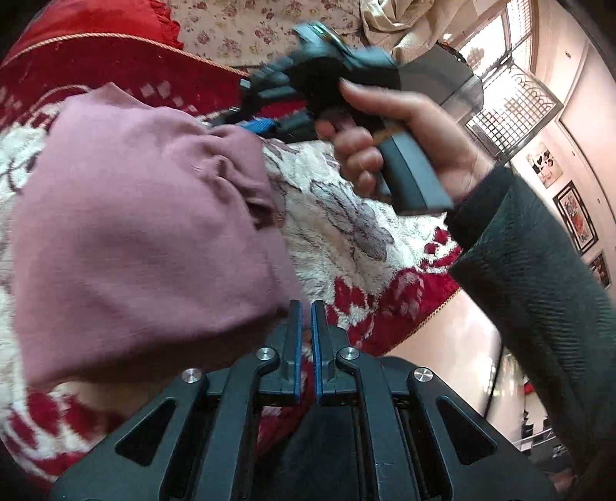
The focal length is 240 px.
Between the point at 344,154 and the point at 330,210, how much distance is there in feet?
0.451

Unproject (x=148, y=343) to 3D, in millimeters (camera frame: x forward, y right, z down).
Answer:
(99, -83, 49)

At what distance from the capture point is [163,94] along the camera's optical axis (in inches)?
8.85

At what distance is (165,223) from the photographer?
0.125 metres

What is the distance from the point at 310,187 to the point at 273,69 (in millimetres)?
182

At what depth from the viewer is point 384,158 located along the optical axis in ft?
0.516

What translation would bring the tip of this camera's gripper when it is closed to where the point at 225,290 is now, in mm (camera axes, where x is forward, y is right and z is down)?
(9, -48, -11)

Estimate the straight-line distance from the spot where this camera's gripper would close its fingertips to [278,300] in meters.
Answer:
0.034

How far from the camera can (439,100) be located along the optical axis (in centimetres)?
81.1

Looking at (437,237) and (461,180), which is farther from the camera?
(437,237)

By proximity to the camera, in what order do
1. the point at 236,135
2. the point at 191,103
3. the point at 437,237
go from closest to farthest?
1. the point at 236,135
2. the point at 191,103
3. the point at 437,237

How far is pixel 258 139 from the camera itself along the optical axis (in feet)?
0.694

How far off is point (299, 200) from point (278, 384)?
229mm

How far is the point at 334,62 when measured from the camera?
0.132m

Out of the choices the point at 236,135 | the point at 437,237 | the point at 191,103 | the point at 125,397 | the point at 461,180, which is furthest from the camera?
the point at 437,237

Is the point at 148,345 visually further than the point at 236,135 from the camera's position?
No

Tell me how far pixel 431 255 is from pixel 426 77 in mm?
931

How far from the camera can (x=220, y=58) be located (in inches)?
13.10

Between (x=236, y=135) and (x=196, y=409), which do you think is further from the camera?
(x=236, y=135)

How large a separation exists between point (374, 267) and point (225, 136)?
0.226 metres

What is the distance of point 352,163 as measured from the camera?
16.2 centimetres

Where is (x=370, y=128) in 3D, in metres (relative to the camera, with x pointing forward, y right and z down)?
(0.160, 0.050, -0.095)

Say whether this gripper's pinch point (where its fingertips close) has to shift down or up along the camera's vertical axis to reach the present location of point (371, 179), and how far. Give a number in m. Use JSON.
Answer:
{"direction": "up", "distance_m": 0.087}

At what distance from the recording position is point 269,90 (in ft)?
0.536

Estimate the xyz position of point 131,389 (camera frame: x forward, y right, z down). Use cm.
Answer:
(9.3, -10.2, 8.0)

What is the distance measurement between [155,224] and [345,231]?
0.222 metres

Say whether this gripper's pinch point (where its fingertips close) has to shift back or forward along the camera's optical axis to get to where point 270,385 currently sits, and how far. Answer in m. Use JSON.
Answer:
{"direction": "back", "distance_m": 0.063}
